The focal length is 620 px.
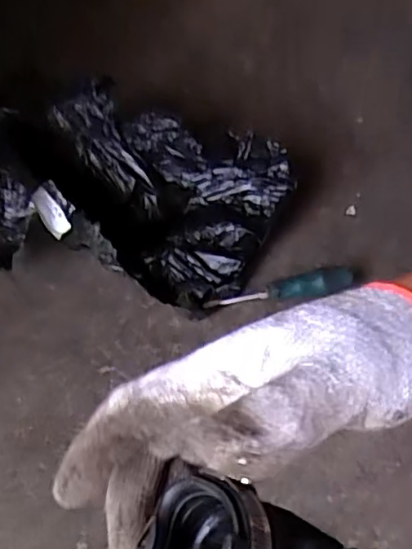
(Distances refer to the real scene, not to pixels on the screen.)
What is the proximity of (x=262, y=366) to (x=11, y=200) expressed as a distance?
506 mm

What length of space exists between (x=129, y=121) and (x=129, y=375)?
34.0 centimetres

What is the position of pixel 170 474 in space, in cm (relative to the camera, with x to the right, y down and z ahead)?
(-1.8, 10.0, 30.0)

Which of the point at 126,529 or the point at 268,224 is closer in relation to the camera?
the point at 126,529

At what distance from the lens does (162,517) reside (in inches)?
9.75

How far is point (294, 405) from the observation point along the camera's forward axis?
0.680 ft

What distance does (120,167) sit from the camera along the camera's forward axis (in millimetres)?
814

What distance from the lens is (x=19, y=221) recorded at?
0.679 meters

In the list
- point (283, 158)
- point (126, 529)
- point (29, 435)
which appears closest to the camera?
point (126, 529)

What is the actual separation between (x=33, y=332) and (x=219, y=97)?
0.552 meters

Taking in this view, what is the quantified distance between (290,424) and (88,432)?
0.331 ft

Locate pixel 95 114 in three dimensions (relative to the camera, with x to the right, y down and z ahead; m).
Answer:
(-0.144, -0.203, 0.819)

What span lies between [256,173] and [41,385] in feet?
1.221

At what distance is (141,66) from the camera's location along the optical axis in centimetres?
104.2

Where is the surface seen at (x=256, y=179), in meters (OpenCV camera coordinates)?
(0.061, -0.115, 0.795)

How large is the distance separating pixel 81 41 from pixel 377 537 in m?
0.848

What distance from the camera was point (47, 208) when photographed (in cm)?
70.4

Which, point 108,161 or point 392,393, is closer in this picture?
point 392,393

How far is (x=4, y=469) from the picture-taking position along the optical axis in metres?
0.597

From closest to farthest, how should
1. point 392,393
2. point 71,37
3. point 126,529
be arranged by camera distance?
point 392,393
point 126,529
point 71,37

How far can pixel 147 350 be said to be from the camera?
2.288ft

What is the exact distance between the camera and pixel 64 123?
814mm

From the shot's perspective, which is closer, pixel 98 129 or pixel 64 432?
pixel 64 432
